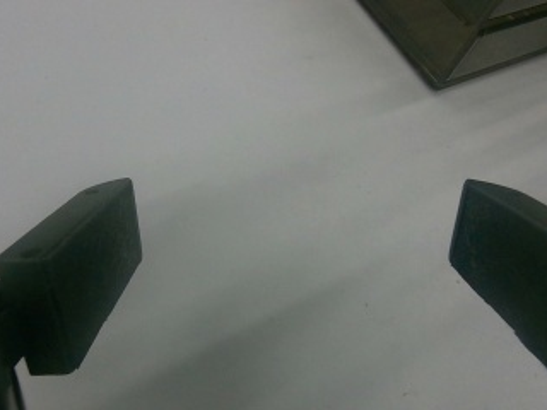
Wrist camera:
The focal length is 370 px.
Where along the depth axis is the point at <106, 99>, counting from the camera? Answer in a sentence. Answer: The depth is 6.2 inches.
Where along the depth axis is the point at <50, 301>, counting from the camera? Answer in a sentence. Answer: The depth is 2.5 inches.
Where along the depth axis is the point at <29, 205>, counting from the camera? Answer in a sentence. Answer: The depth is 5.2 inches.
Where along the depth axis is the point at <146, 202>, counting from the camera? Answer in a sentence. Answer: The depth is 5.5 inches.
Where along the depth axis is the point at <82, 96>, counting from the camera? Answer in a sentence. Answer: The depth is 6.2 inches.
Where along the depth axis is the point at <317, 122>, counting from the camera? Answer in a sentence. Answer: The depth is 6.7 inches.
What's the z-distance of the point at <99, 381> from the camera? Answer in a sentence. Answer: The camera is 4.4 inches from the point at <99, 381>.
